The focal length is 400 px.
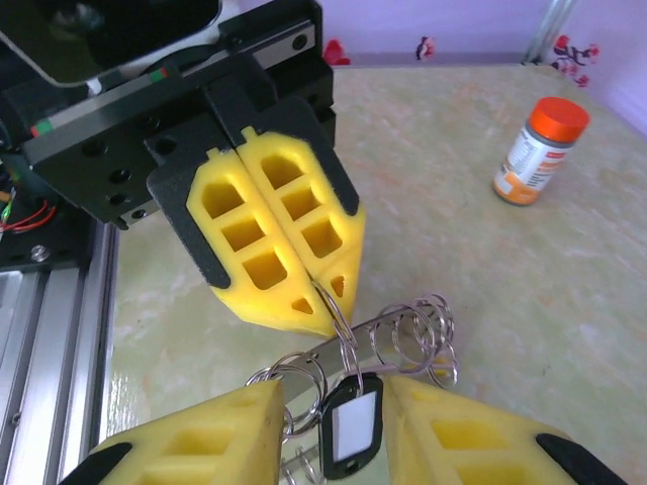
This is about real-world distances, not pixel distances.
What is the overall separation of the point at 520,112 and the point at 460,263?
0.33m

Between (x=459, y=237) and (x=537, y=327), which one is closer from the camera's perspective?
(x=537, y=327)

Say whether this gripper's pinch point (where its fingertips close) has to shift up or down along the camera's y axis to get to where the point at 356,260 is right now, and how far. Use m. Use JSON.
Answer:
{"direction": "up", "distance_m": 0.031}

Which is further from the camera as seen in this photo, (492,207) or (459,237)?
(492,207)

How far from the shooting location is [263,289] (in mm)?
111

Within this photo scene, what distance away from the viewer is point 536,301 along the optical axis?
14.36 inches

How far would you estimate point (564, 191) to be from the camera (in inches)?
18.74

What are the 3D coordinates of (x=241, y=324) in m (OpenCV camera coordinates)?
(-0.069, 0.066, 0.317)

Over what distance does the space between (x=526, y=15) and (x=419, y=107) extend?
0.36 meters

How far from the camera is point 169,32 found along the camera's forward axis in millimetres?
100

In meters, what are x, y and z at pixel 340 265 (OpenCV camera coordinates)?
(0.004, 0.006, 0.116)

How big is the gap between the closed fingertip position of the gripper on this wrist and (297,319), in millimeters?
27

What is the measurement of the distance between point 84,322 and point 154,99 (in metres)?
0.26

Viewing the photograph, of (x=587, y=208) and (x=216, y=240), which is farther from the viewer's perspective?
(x=587, y=208)

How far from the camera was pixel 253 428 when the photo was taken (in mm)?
68

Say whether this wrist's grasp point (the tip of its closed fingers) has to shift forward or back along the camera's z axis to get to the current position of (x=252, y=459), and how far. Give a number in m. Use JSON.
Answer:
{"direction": "back", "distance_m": 0.031}

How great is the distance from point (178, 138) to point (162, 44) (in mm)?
25

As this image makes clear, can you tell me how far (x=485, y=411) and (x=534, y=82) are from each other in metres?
0.73

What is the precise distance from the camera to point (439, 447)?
6.1 centimetres

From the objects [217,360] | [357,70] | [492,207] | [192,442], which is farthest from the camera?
[357,70]

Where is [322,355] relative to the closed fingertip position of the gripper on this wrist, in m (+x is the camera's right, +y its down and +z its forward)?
(-0.003, -0.003, 0.025)

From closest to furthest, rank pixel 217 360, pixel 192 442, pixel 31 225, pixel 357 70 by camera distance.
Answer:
pixel 192 442 < pixel 217 360 < pixel 31 225 < pixel 357 70

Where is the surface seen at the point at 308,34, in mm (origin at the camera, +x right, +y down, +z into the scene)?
(-6, -71, 134)

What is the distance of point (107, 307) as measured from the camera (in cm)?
32.5

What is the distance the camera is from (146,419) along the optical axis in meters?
0.27

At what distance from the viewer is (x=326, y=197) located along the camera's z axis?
0.12 m

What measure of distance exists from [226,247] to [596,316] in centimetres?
38.2
